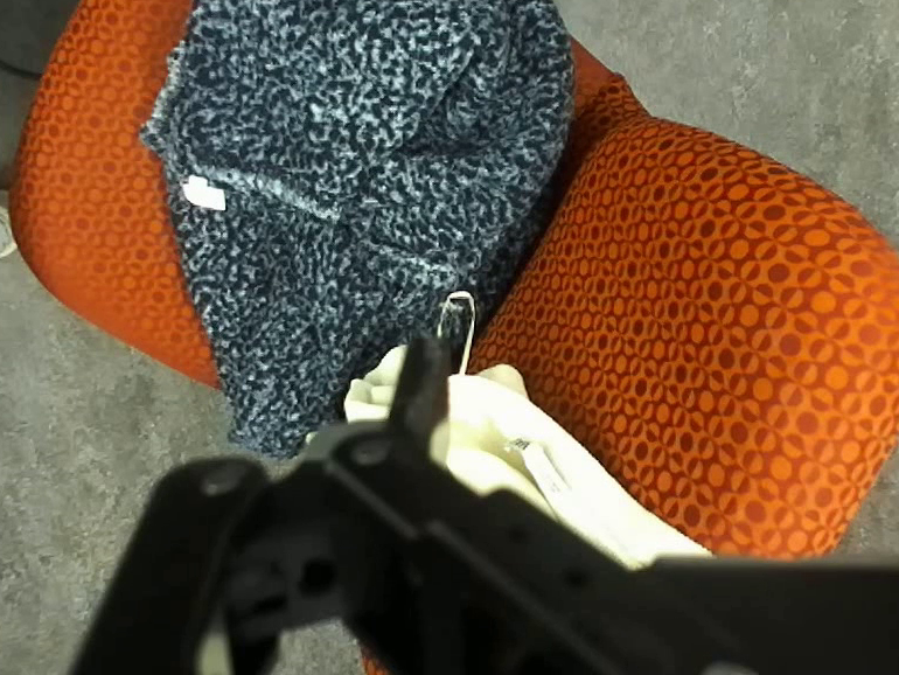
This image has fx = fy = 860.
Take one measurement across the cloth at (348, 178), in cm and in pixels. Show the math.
Physical size ≈ 35.9 cm
Edges: (155, 106), (529, 246)
Size in the image = sqrt((529 - 155)^2 + (246 - 106)^2) = 399 px
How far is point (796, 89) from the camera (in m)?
1.41
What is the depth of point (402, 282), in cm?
74.6
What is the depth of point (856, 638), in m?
0.09
